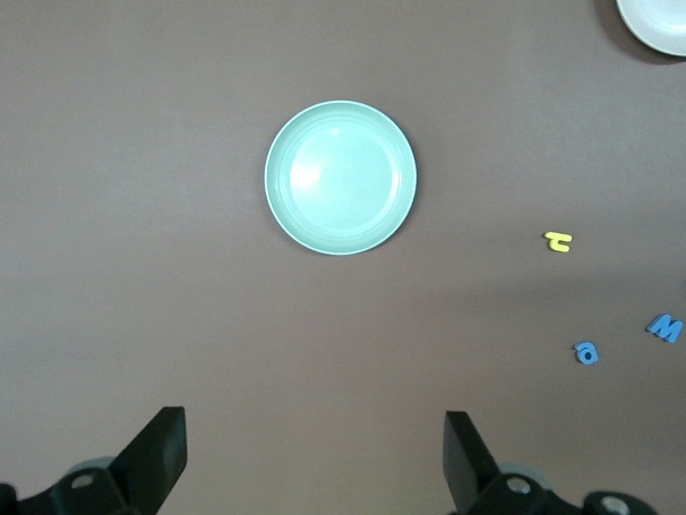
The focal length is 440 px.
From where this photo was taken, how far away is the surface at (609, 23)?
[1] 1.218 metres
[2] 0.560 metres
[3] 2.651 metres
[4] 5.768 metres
[2] 0.560 metres

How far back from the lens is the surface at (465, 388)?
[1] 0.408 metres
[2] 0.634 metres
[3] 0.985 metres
[2] 0.634 metres

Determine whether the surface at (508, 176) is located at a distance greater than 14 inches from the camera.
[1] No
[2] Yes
[2] Yes

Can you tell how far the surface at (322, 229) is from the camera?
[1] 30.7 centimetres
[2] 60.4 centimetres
[2] 60.4 centimetres

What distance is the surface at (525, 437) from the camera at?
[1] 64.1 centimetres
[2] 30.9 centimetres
[1] 64.1 centimetres

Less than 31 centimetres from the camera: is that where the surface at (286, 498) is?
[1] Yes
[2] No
[2] No

